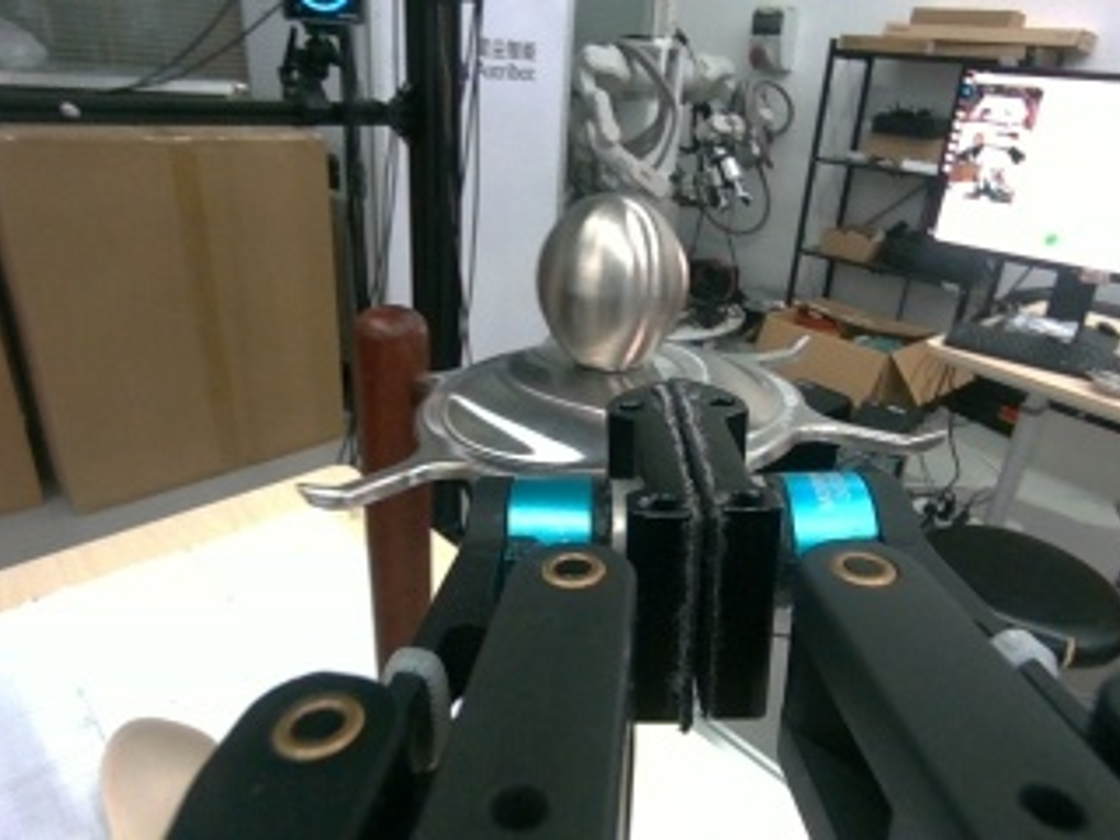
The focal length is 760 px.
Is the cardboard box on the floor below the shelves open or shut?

Open

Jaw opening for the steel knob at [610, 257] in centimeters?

3.0 centimetres.

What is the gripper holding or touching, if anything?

The gripper's jaws are closed together in front of the metal lid, and nothing can clearly be seen between them.

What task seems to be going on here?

The robot seems to be handling a shiny metal lid with a rounded knob.

